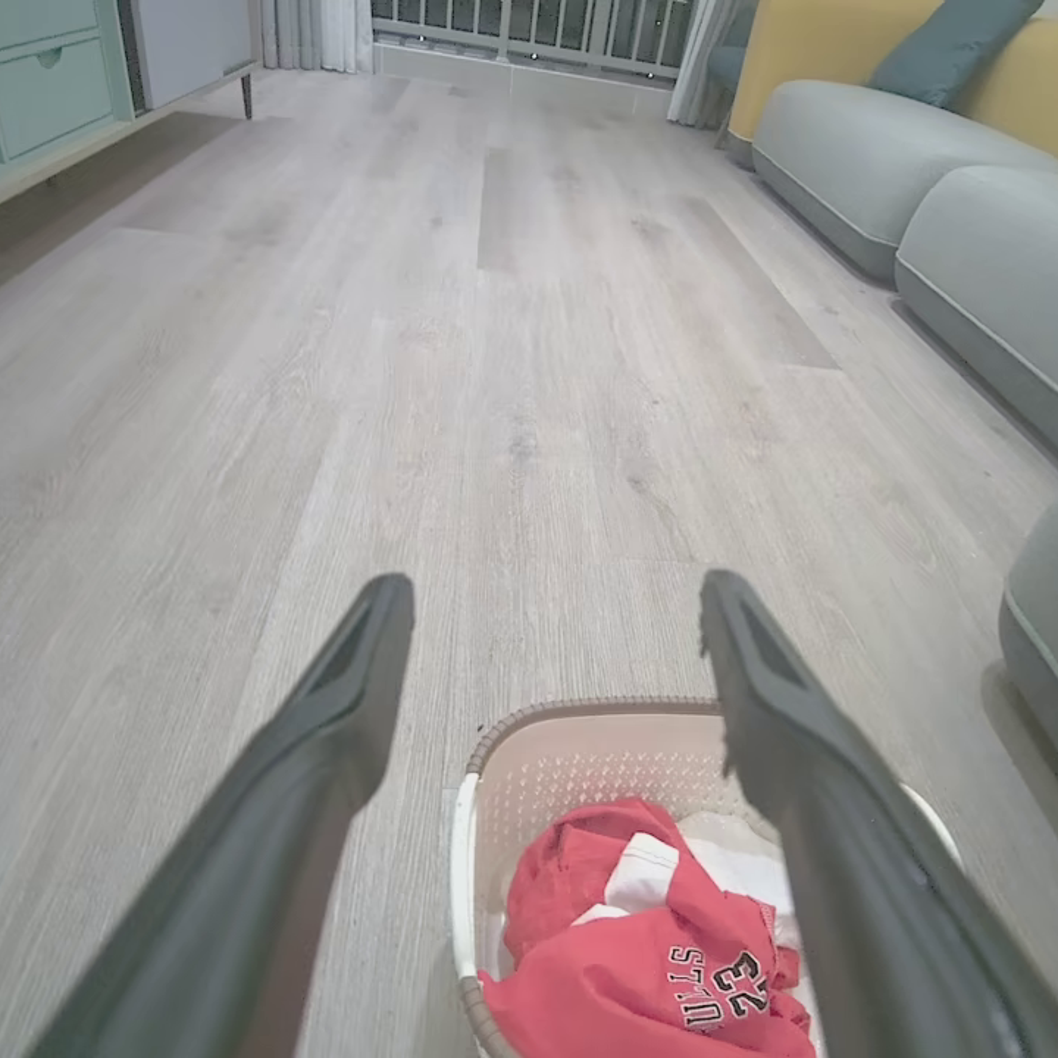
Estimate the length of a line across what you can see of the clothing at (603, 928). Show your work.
Actual size ≈ 17.5 cm
Edges: (506, 928), (773, 928)
Size in the image = 773 - 506 = 267 px
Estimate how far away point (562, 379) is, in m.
1.25
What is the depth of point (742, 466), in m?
1.10
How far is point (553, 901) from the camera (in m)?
0.47
